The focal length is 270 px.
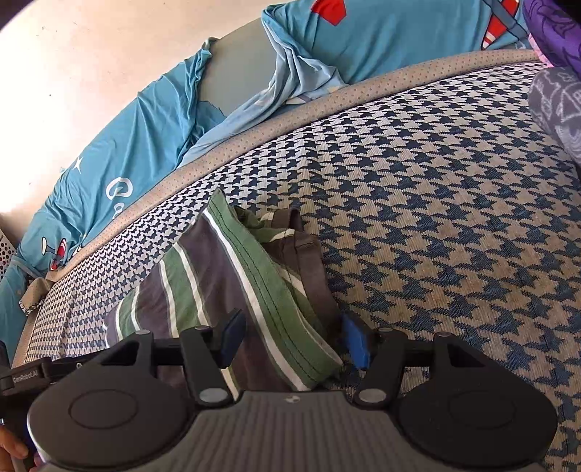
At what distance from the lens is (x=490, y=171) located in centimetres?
17.2

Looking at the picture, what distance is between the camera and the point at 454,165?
192mm

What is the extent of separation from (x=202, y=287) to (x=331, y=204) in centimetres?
13.1

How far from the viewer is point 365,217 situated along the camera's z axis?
0.209m

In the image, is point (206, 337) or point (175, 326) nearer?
point (206, 337)

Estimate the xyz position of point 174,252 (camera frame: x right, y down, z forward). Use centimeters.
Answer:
(-11.9, 0.0, 25.9)

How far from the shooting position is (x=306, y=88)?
0.323 m

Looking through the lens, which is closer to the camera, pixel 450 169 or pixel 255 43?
pixel 450 169

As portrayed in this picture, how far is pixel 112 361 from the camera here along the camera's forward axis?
0.069 meters

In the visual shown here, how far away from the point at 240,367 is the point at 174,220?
258 mm

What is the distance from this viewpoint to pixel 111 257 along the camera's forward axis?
407mm

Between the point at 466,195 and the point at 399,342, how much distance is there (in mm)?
152

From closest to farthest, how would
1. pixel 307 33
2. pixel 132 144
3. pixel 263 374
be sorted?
pixel 263 374 < pixel 307 33 < pixel 132 144

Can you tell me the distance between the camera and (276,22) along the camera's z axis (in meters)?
0.276

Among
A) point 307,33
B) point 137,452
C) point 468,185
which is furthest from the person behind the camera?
point 307,33

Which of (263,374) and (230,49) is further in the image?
(230,49)

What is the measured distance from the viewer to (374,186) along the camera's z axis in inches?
8.63

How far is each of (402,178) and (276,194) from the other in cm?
12.6

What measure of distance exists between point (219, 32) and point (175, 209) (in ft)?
1.044

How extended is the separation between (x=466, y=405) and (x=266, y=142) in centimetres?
36.9

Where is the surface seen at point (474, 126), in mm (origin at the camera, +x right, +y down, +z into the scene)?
(180, -124, 201)

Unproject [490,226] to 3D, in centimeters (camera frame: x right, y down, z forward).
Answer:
(13.9, -1.8, 15.2)

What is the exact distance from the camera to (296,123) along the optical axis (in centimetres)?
33.4
